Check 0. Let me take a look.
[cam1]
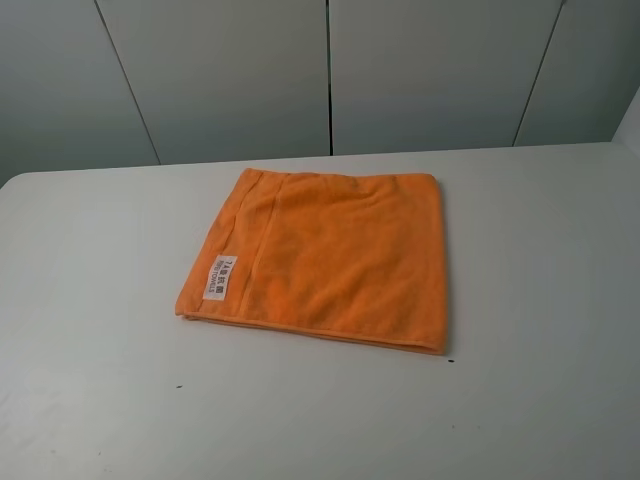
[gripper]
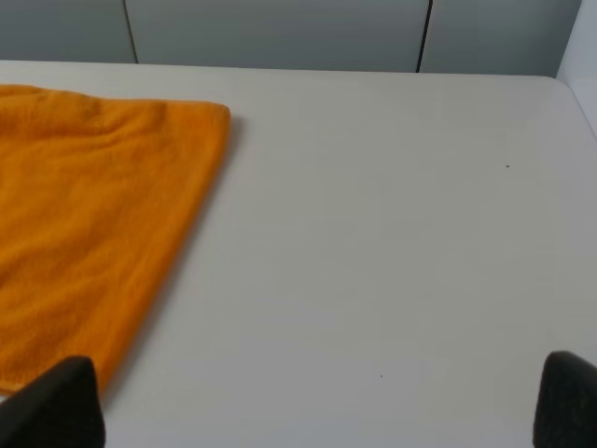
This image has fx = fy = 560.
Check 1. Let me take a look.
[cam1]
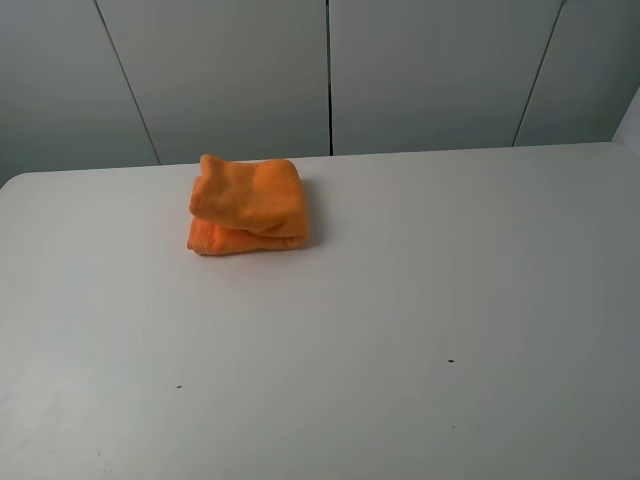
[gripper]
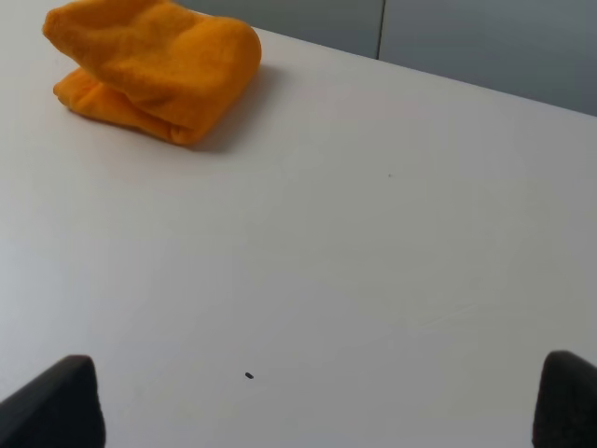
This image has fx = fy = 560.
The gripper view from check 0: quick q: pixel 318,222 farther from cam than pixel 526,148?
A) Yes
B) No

B

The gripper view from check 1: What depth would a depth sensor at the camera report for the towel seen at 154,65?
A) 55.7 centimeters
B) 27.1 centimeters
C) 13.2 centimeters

A

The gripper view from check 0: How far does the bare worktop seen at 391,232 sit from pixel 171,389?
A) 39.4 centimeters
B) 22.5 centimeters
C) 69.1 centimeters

B

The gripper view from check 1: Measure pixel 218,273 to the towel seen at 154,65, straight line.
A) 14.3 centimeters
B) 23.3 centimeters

B

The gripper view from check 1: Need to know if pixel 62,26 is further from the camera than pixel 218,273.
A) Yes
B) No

A

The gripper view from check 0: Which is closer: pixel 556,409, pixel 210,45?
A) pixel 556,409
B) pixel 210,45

A

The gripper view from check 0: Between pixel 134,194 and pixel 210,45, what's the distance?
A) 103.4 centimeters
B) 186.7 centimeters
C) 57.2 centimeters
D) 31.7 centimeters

D

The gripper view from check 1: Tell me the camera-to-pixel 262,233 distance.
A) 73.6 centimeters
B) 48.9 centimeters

B

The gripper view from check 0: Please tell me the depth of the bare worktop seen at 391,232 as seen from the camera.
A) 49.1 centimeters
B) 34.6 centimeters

A

